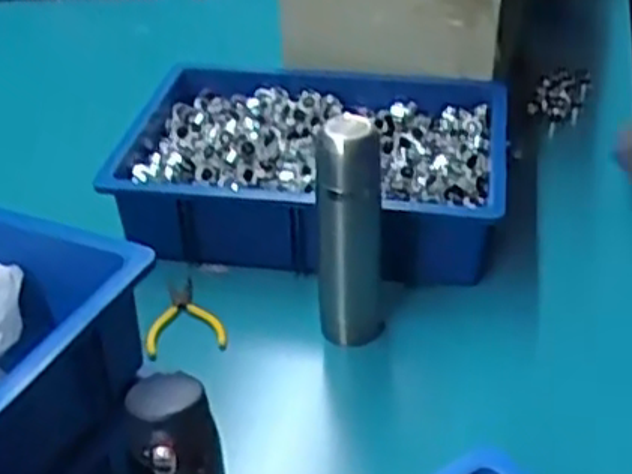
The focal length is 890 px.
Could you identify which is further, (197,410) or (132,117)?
(132,117)

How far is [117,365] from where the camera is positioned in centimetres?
67.3

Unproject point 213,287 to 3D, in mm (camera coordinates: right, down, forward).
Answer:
(-108, 53, 952)

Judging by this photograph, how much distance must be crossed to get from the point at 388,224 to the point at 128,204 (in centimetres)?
28.2

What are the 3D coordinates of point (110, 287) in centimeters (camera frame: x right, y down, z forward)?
(-14.6, 3.6, 64.0)

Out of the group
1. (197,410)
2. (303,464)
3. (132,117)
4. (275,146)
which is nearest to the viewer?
(197,410)

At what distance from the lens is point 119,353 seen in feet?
2.210

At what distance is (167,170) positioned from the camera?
0.984 meters

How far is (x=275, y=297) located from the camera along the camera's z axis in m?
0.952

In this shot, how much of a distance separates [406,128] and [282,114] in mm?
150

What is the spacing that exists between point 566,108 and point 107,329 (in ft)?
2.688

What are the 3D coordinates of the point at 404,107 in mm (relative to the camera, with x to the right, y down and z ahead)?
(111, -162, 1111)

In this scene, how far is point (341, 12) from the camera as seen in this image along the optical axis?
1170mm

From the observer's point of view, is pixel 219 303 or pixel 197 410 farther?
pixel 219 303

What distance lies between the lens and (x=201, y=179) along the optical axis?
0.983 meters

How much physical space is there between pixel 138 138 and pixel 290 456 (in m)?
0.424

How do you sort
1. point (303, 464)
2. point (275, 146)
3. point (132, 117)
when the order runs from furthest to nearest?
point (132, 117) > point (275, 146) > point (303, 464)

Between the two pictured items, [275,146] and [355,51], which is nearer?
[275,146]

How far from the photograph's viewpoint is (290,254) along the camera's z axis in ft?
3.132

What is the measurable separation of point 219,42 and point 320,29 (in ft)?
0.576

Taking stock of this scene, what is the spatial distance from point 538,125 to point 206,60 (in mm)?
450

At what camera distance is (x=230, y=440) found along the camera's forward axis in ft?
2.899

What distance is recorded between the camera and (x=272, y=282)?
0.964 m
